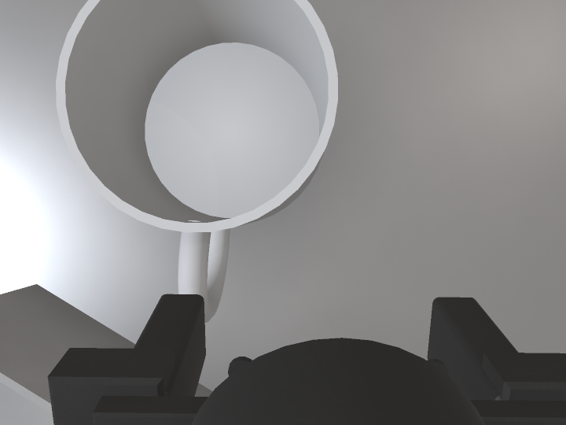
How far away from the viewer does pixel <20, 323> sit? It's about 20.7 centimetres away.
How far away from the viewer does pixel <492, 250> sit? It's about 24.3 centimetres away.
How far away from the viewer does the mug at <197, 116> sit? It's about 24.4 centimetres away.
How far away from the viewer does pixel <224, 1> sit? It's about 19.4 centimetres away.
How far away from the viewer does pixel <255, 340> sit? It's about 24.8 centimetres away.
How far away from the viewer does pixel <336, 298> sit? It's about 24.6 centimetres away.
